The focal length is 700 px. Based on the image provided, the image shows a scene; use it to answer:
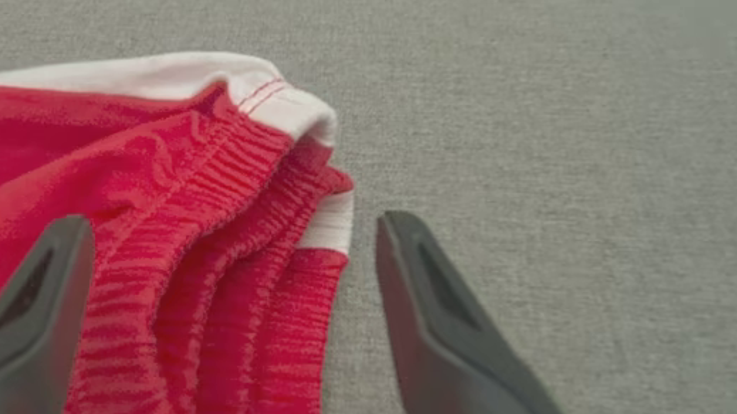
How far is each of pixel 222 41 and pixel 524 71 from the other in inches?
4.18

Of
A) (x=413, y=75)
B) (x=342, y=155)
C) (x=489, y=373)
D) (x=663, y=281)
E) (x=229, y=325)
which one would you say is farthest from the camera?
(x=413, y=75)

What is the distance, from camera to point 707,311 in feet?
0.604

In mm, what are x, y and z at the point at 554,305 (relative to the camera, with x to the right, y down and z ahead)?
(43, 24, 182)

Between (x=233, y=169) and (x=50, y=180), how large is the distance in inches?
1.57

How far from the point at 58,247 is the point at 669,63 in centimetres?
22.3

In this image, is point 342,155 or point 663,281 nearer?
point 663,281

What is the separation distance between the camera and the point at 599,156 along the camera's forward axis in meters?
0.219

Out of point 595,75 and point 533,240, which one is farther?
point 595,75

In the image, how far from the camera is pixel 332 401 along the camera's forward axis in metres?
0.159

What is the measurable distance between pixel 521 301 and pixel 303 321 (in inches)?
2.15

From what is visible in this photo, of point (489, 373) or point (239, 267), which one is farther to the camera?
point (239, 267)

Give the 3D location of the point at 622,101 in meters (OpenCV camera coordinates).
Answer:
(0.078, -0.034, 0.238)

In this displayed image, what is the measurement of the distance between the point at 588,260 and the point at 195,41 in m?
0.152

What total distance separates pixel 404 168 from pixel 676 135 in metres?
0.082

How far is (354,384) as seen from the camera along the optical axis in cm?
16.3

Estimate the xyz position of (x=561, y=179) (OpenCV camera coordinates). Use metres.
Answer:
(0.053, -0.008, 0.211)

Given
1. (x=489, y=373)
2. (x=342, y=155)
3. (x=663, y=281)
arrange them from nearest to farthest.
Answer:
(x=489, y=373), (x=663, y=281), (x=342, y=155)

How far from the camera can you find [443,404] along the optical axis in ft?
0.273

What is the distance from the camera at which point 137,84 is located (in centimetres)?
15.7

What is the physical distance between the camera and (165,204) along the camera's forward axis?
0.440ft

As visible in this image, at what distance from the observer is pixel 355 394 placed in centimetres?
16.1

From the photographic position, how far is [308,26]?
0.863 ft
